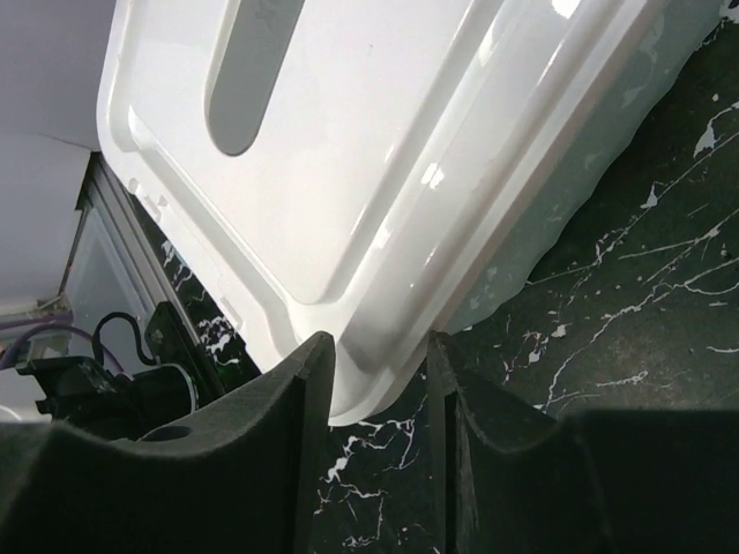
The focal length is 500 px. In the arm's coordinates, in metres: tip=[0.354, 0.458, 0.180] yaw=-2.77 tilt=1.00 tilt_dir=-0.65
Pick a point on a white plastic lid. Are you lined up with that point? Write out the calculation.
White plastic lid: pixel (333, 162)
Where the gripper would land if lowered straight down: (387, 338)
Offset right in the picture ≈ -0.018 m
Offset up in the picture ≈ 0.054 m
Picture right, in the arm's axes = (cos(yaw), sin(yaw)) = (cos(-2.77), sin(-2.77)) = (-0.932, -0.363)
Picture up, in the arm's axes = (-sin(yaw), cos(yaw)) = (0.363, -0.932)
Move = offset right · picture right + offset up · picture up = -0.018 · (-0.932, -0.363) + 0.054 · (0.363, -0.932) = (0.036, -0.044) m
Goal = tip + move = (0.354, 0.458) + (0.036, -0.044) = (0.390, 0.414) m
Distance to move = √(0.036² + (-0.044)²) = 0.057 m
Lined up (within 0.02 m)? 0.057 ≥ 0.02, so no
